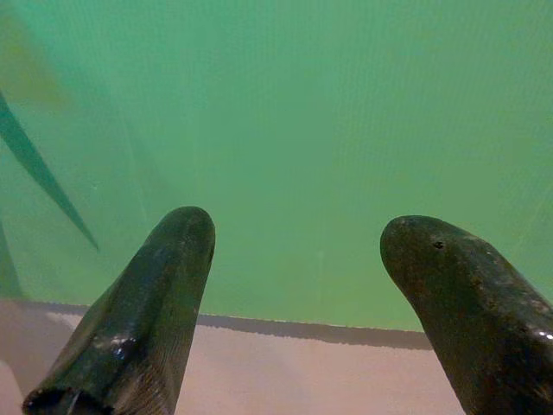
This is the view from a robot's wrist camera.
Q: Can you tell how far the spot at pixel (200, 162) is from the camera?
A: 8.0 inches.
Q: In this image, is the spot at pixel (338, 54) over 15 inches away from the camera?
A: Nope.
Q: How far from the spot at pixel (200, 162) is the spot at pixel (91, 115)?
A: 2.6 inches.
